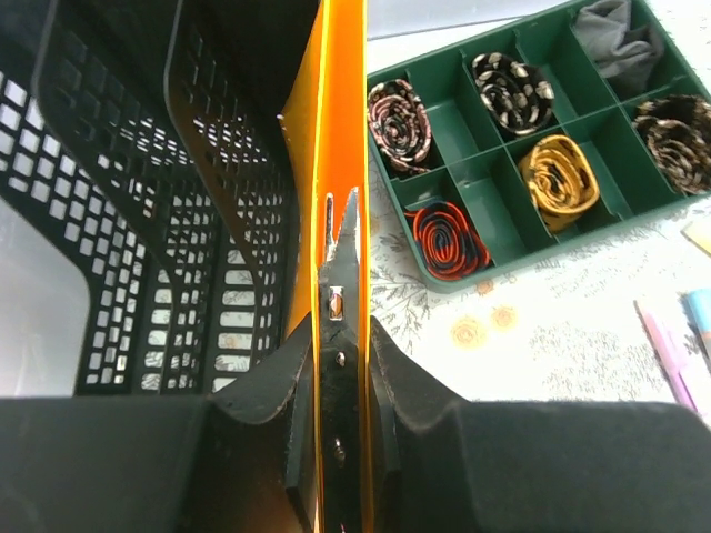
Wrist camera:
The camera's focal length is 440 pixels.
Q: If you stretched a string from the spot at pixel (427, 305) straight to the spot at pixel (141, 282), how long would it be? Reply in plain English.
A: My estimate is 31.3 centimetres.
Q: Say which is more distant from the camera: the spot at pixel (239, 327) or the spot at pixel (354, 442). Reply in plain English.
A: The spot at pixel (239, 327) sits farther back.
Q: What depth would a depth sensor at the camera report for the spot at pixel (290, 394)? Reply in plain English.
A: Close to 7.9 centimetres.
Q: Tell me the distance from the viewpoint to the spot at pixel (621, 154). Reply in plain English.
A: Its depth is about 43.6 centimetres.
